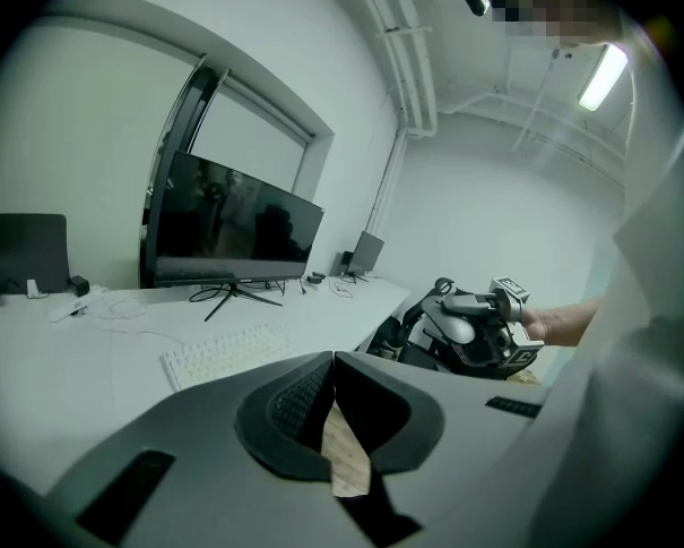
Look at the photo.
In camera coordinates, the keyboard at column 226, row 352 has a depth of 37.7 centimeters.
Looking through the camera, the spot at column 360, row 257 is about 148.5 centimeters away.
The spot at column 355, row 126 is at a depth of 107.0 centimeters.
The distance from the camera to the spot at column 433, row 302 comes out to 28.8 centimeters.
